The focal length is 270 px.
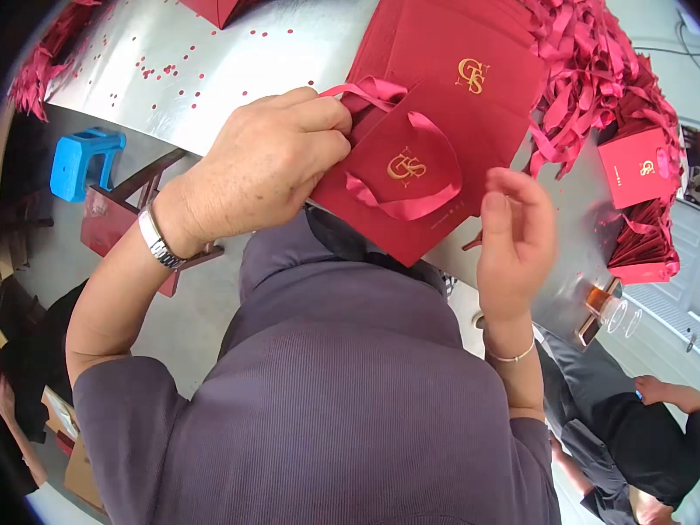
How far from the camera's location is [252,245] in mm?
355

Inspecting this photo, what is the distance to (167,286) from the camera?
1.715 feet

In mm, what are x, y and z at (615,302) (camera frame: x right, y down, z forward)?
(484, 67, 305)

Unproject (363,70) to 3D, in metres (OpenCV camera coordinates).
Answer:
(0.007, -0.152, 0.173)

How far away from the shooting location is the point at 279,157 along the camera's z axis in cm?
13.9

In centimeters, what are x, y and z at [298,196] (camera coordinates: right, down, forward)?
(-3.5, -4.5, 17.6)

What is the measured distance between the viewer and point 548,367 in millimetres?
928

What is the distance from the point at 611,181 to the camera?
0.881 ft

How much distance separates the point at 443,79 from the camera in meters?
0.171

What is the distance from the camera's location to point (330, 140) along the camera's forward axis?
0.497ft

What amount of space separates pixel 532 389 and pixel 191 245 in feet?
1.168

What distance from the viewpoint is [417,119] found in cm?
16.8

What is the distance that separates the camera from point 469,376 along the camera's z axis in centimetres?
19.0
